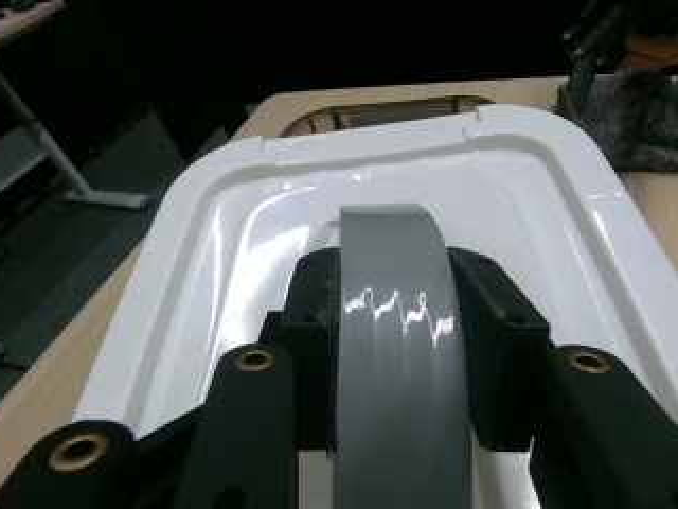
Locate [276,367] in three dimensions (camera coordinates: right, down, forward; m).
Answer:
(-0.009, 0.016, 0.067)

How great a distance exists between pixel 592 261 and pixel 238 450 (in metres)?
0.112

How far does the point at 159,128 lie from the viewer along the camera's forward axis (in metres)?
2.445

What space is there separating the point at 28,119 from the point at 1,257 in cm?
58.1

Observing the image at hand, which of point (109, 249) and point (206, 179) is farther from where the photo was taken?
point (109, 249)

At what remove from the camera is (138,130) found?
2.497 meters

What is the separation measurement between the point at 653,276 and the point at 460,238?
0.174 ft

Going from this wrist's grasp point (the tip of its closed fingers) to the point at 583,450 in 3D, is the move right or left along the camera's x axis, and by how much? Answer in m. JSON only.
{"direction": "right", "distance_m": 0.017}

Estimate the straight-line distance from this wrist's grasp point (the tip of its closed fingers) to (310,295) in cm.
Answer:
3.6

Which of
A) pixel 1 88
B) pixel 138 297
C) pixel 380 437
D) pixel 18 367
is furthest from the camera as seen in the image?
pixel 1 88

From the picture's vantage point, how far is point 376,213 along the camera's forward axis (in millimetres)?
105

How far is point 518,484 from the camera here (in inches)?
3.38

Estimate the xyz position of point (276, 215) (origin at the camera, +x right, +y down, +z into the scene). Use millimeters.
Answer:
(-24, -15, 177)

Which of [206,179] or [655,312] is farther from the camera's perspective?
[206,179]

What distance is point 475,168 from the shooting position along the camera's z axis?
0.564 feet

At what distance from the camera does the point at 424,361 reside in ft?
0.243

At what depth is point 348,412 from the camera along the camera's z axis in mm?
70

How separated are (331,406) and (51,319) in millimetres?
1772

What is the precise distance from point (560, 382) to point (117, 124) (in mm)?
2812

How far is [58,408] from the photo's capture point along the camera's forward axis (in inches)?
15.32

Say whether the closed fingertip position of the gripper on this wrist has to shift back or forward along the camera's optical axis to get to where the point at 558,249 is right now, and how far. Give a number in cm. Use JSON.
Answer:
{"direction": "forward", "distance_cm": 2.0}

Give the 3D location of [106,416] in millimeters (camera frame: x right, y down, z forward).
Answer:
(-55, 39, 110)

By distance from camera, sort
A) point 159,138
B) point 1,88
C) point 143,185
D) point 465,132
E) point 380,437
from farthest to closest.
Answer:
point 159,138
point 143,185
point 1,88
point 465,132
point 380,437

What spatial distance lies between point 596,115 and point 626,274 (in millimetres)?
395

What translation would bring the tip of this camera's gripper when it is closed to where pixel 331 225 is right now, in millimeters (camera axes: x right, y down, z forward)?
(-15, -18, 52)

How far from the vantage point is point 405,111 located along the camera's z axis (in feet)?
1.152

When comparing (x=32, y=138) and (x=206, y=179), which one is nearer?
(x=206, y=179)
